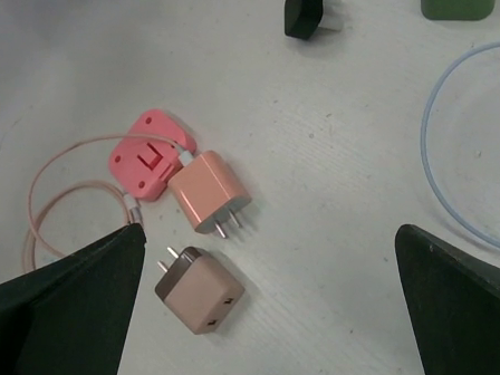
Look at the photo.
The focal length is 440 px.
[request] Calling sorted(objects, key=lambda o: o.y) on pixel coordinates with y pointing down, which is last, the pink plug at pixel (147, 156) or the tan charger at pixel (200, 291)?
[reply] the tan charger
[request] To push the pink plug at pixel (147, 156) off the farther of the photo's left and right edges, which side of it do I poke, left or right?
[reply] left
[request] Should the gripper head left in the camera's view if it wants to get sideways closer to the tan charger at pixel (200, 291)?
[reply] yes
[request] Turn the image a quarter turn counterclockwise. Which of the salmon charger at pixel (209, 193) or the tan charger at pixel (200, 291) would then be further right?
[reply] the tan charger
